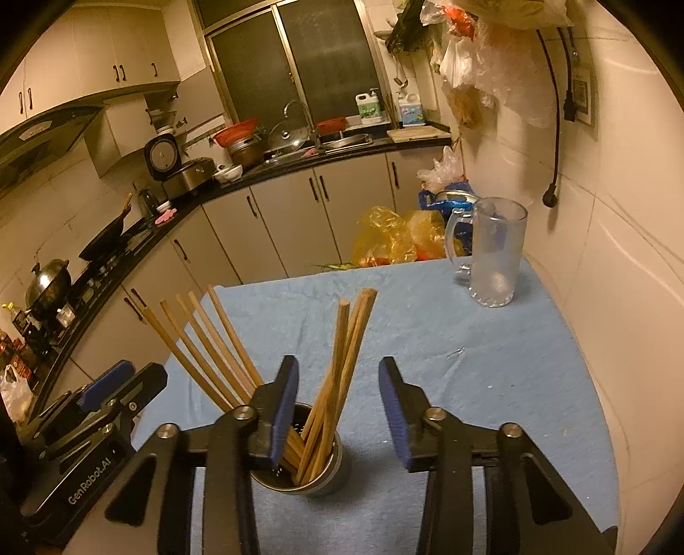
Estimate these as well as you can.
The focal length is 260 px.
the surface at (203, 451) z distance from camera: 6 centimeters.
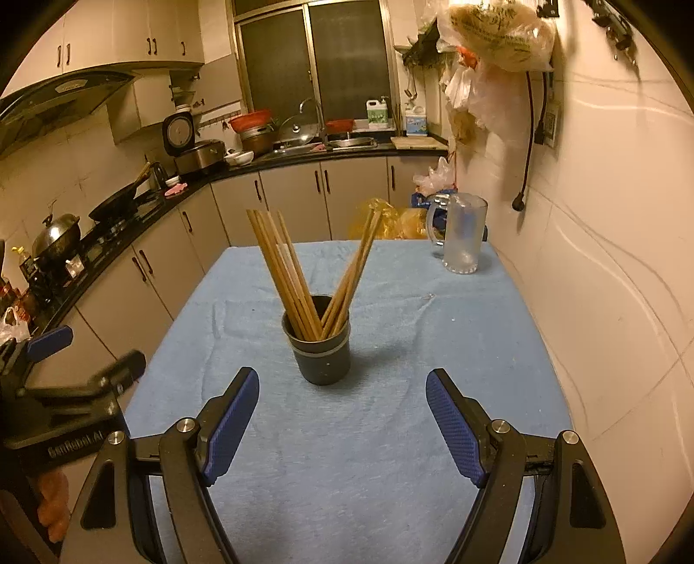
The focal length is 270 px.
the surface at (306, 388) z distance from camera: 35 centimeters.
